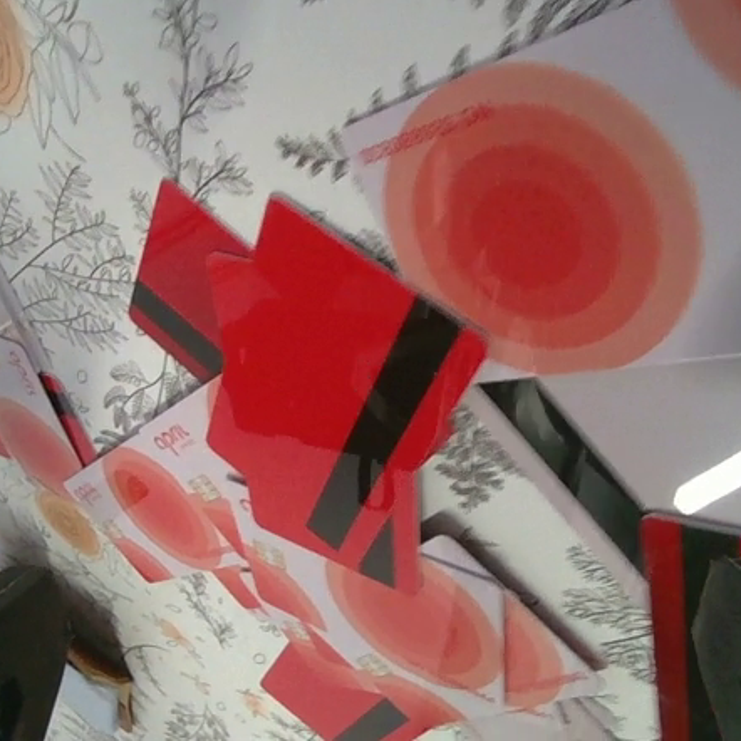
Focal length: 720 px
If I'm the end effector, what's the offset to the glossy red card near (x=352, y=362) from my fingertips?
That's 0.8 centimetres left, 0.1 centimetres up and 6.7 centimetres forward.
